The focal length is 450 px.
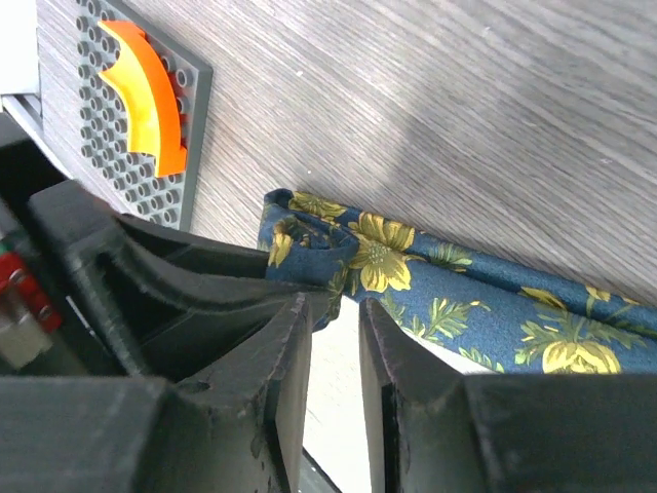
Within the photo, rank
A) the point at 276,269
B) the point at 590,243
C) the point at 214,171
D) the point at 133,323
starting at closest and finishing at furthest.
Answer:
the point at 133,323 < the point at 590,243 < the point at 276,269 < the point at 214,171

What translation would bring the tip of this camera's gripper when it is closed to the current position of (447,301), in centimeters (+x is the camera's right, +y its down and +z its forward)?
(4.6, 0.2, 2.7)

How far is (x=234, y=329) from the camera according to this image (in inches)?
5.62

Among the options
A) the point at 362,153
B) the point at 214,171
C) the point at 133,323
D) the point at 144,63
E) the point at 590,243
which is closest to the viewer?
the point at 133,323

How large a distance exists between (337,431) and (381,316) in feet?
0.602

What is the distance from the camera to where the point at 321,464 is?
0.978 ft

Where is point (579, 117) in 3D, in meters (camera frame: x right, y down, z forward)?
(0.080, -0.041, 0.138)

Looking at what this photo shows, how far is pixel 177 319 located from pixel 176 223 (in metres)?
0.196

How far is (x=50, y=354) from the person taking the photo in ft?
0.306

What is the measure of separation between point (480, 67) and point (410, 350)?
10.9 centimetres

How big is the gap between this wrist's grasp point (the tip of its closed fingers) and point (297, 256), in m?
0.032

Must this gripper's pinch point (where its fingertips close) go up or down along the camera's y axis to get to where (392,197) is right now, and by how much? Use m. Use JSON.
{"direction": "up", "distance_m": 0.041}

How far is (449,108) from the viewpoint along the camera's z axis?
165 millimetres

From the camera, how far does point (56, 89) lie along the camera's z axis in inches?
14.90

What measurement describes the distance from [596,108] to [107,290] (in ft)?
0.477

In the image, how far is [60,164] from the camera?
423mm

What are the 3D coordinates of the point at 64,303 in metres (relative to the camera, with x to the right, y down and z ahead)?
(-0.056, 0.012, 0.096)

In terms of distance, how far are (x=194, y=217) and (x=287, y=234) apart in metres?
0.147

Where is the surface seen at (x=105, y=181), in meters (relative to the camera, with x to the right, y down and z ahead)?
(-0.186, -0.054, 0.376)

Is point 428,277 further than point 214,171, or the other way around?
point 214,171

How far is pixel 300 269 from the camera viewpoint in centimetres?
17.4

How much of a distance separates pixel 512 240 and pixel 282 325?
0.098m

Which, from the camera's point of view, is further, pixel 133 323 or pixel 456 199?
pixel 456 199

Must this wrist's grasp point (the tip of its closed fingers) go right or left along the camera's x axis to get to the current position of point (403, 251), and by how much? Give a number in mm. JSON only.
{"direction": "right", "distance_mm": 31}

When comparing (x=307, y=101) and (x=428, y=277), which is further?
(x=307, y=101)

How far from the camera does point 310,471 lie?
1.009ft

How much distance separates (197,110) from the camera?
0.828ft
